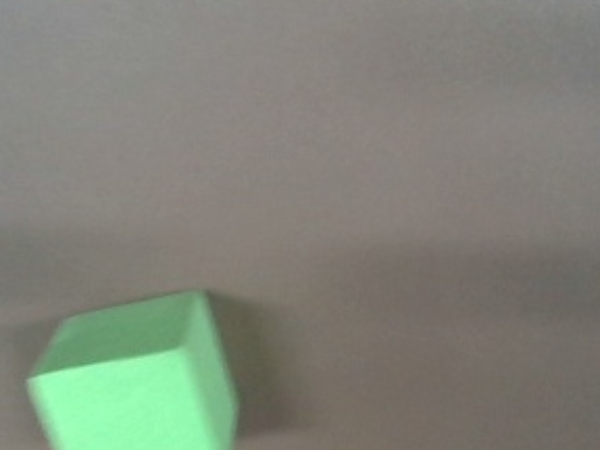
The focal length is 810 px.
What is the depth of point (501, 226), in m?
0.34
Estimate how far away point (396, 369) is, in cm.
36.3
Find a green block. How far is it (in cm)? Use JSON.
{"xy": [132, 392], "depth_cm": 30.1}
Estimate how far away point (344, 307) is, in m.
0.35
